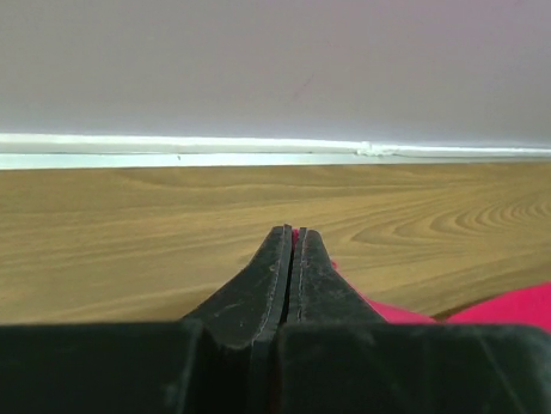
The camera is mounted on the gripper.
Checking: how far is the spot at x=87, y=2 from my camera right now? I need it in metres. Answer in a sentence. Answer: The picture puts the spot at x=87, y=2 at a depth of 0.21 m.
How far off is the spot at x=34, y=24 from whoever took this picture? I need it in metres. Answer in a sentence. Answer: The camera is separated from the spot at x=34, y=24 by 0.21 m.
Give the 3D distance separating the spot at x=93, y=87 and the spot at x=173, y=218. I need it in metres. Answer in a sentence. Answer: The real-world distance between the spot at x=93, y=87 and the spot at x=173, y=218 is approximately 0.09 m.
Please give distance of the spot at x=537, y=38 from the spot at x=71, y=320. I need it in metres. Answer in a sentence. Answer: The segment joining the spot at x=537, y=38 and the spot at x=71, y=320 has a length of 0.36 m.
